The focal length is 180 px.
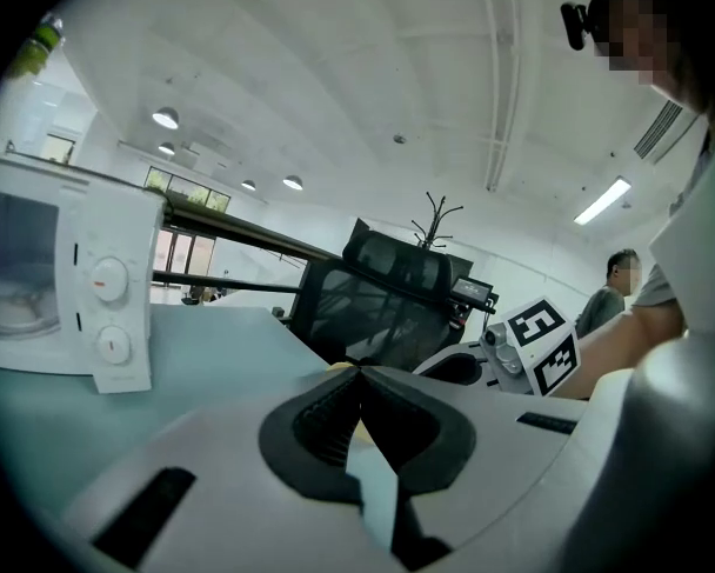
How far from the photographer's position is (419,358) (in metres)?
0.506

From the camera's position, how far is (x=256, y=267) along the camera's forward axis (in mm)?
5459

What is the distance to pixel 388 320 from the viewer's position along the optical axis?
1.811 ft

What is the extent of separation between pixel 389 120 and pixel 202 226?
11.528ft

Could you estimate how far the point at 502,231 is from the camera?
9.563ft

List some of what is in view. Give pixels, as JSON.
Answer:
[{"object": "microwave", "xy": [61, 293]}]

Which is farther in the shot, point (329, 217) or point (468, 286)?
point (329, 217)

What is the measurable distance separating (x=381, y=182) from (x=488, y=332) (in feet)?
15.533

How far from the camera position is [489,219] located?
3048 millimetres

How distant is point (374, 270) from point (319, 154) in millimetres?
4746

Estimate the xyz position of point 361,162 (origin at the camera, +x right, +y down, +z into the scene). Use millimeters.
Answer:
(106, -3091, 3889)

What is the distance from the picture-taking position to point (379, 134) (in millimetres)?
2803

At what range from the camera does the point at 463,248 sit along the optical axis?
3529 millimetres

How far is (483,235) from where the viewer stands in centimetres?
314.4

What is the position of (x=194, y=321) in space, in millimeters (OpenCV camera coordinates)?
(-390, 88, 336)

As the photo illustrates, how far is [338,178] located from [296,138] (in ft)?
5.257

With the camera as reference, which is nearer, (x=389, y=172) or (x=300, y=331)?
(x=300, y=331)

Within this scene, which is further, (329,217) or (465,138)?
(329,217)
